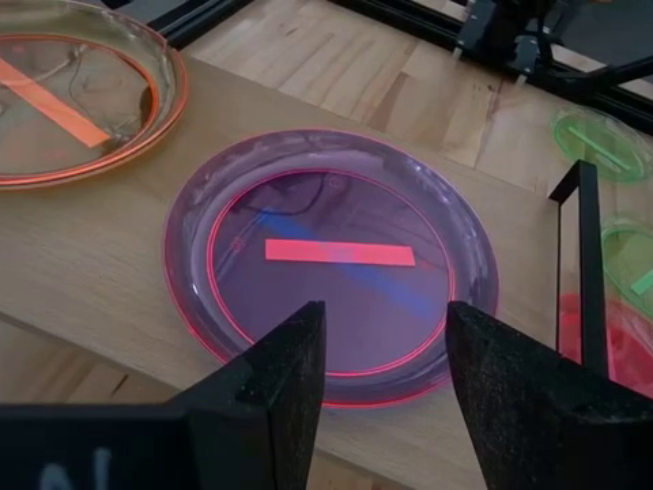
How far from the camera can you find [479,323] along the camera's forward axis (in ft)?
0.29

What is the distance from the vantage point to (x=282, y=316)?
193 mm

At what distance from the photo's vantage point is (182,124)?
0.26 m

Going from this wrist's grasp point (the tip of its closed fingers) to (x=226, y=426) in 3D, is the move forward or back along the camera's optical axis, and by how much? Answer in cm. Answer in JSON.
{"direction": "back", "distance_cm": 6.5}

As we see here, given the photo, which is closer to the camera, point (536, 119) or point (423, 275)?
point (423, 275)

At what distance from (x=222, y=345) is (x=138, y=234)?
72mm

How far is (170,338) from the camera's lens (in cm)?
18.1

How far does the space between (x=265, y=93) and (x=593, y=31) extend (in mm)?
3445

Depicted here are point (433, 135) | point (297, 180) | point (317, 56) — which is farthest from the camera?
point (317, 56)

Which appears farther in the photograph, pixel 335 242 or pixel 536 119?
pixel 536 119

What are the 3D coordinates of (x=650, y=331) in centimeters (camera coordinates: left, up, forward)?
(-32.2, -8.6, 41.4)

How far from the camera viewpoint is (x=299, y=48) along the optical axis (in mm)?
608

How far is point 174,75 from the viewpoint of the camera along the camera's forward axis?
0.27 metres

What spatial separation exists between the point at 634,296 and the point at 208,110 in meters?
0.45

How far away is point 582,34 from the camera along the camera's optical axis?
2819mm

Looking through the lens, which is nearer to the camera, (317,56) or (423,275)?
(423,275)

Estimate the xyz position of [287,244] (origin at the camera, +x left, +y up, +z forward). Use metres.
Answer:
(0.019, 0.000, 0.217)

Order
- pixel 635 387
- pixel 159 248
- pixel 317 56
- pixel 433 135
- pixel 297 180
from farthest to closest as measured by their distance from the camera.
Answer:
pixel 317 56 → pixel 433 135 → pixel 635 387 → pixel 297 180 → pixel 159 248

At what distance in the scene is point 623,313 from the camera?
1.377 ft

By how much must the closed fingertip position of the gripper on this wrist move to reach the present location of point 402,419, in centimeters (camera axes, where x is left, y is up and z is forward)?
(-1.4, -5.1, 6.7)

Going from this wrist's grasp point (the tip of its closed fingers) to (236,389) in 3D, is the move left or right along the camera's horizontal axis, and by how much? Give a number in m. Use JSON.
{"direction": "left", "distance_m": 0.030}

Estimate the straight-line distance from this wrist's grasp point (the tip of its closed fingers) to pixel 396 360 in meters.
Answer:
0.09

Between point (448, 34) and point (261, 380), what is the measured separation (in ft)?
2.43

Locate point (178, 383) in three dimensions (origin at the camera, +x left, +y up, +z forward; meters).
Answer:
(0.056, -0.053, 0.172)

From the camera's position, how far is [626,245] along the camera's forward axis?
48.8 cm

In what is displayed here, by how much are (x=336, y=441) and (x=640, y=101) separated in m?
0.78

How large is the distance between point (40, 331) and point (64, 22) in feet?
0.70
